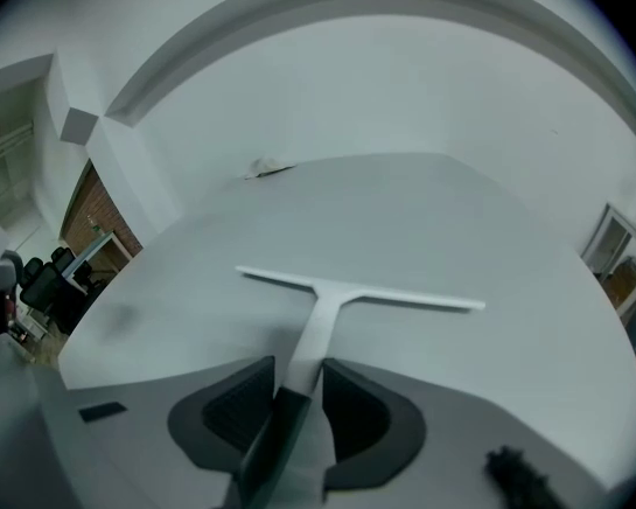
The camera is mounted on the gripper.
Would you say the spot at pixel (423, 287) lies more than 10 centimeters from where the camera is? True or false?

True.

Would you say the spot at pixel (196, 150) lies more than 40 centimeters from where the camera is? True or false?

True.

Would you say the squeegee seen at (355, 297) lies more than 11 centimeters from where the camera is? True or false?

True.

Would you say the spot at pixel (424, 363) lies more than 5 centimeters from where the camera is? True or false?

True.

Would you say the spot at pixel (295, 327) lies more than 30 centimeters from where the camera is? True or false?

False.

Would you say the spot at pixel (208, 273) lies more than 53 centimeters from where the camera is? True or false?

False.

